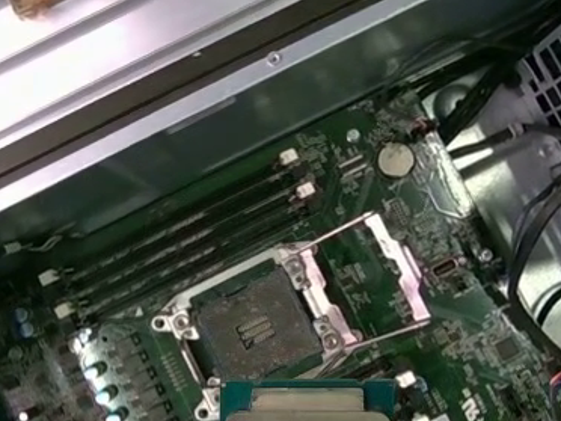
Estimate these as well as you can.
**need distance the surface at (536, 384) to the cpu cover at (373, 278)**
10.8 cm.

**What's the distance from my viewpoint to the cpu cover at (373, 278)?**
33.8 cm.

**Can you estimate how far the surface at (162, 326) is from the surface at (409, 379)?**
13.8 cm.

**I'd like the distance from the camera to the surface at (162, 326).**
33.5 cm.

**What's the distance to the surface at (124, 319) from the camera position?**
33.5 cm.

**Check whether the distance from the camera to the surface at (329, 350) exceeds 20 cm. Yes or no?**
Yes.

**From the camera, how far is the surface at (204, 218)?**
34.0 cm.

